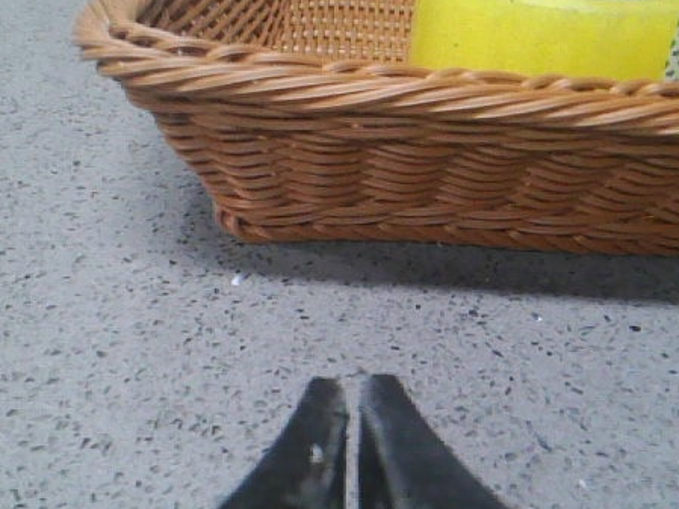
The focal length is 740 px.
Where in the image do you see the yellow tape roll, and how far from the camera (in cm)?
(555,6), 23.5 cm

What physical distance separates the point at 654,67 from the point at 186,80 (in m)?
0.157

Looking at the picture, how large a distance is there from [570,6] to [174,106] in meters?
0.132

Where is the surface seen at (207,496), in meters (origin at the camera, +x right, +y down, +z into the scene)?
(-0.028, 0.051, 0.157)

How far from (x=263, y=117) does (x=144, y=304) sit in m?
0.065

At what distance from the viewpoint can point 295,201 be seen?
8.46 inches

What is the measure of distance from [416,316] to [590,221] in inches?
2.32

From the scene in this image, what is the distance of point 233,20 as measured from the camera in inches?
12.11

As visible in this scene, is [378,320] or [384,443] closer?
[384,443]

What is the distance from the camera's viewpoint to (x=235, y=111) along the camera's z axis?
0.579 ft

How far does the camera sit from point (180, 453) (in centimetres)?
16.6

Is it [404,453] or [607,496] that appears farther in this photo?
[607,496]

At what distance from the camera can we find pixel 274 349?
195mm

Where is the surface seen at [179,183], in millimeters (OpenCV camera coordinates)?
(-56, -25, 261)

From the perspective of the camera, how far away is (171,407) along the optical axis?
0.177m

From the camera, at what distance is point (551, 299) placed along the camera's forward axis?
0.717ft

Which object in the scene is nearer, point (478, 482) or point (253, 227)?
point (478, 482)

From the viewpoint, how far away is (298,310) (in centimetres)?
20.8

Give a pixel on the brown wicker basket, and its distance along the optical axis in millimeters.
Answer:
[472, 148], 188 millimeters
